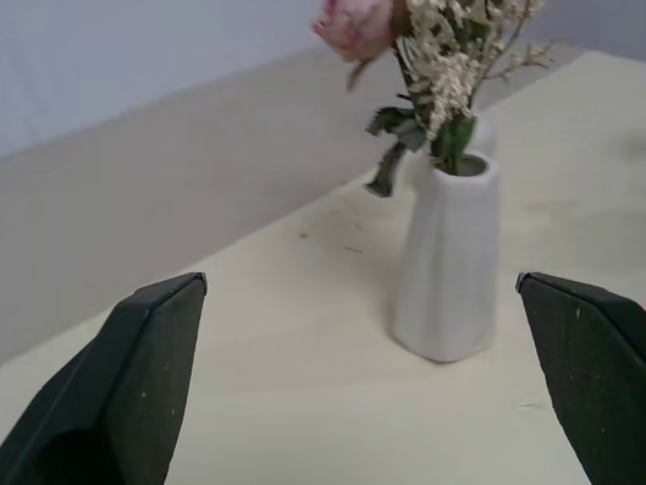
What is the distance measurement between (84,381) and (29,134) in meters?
0.753

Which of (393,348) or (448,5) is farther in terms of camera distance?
(393,348)

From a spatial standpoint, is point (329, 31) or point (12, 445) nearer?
point (12, 445)

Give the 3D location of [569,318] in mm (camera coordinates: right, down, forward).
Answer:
(43, 13, 84)

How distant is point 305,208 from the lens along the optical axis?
1.671ft

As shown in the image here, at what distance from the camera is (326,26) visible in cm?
23.8

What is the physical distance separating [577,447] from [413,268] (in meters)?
0.235

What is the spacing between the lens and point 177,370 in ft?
0.269

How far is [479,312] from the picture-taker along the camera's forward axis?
1.057 ft

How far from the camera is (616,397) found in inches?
2.80

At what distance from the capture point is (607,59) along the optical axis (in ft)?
2.626

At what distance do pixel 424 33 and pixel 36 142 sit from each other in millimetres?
643

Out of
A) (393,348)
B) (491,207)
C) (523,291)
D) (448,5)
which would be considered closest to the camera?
(523,291)

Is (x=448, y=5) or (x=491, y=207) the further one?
(x=491, y=207)

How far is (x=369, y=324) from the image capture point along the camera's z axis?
0.377m

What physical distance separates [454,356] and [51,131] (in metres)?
0.657

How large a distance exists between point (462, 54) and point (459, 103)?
0.076 ft

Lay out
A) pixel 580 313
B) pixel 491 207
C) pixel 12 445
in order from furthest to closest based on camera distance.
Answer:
pixel 491 207 > pixel 580 313 > pixel 12 445

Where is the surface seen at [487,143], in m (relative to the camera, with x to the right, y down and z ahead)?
(0.156, -0.093, 0.458)

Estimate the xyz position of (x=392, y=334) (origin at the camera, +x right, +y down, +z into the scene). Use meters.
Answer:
(0.053, 0.071, 0.368)

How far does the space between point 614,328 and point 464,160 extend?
23.9 cm

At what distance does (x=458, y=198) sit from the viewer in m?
0.277

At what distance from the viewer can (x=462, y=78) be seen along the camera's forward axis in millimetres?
231
